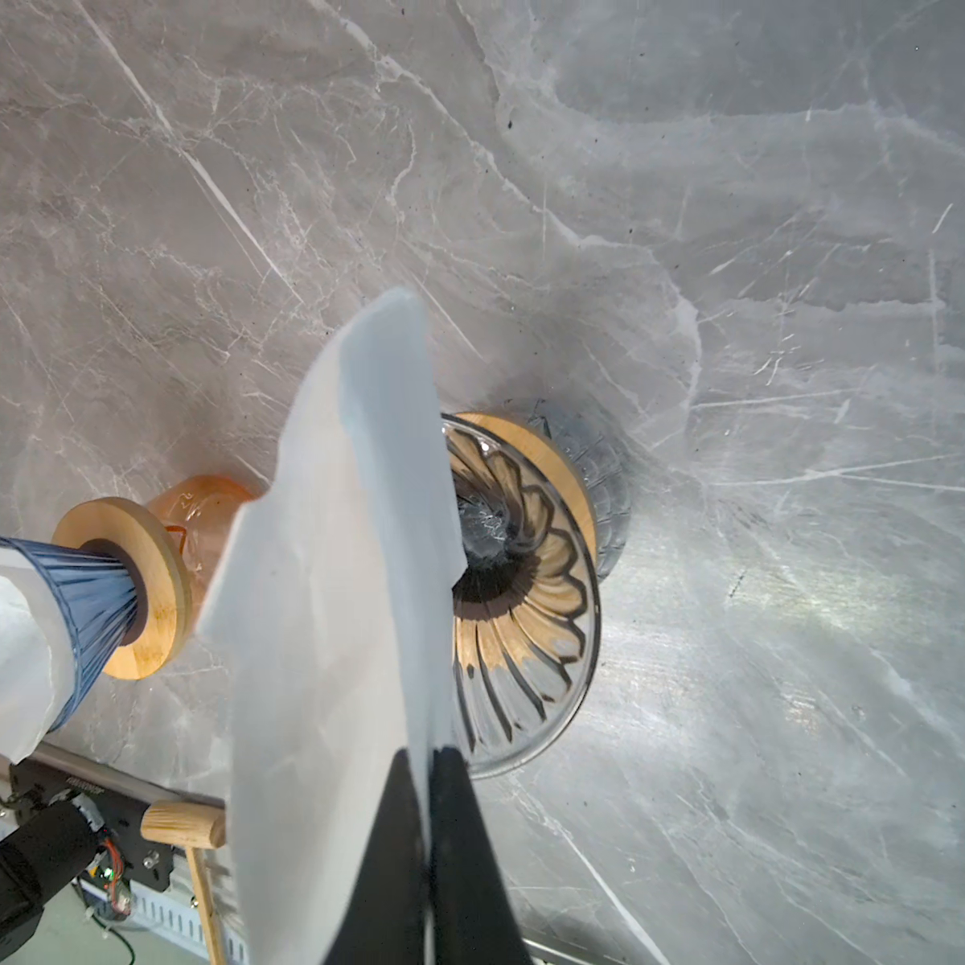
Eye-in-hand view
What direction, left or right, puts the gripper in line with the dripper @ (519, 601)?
right
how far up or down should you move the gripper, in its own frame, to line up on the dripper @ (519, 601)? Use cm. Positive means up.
-4.6
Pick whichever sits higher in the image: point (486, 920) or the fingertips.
the fingertips
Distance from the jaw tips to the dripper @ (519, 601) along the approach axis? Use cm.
9.8
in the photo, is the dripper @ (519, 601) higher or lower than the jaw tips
higher
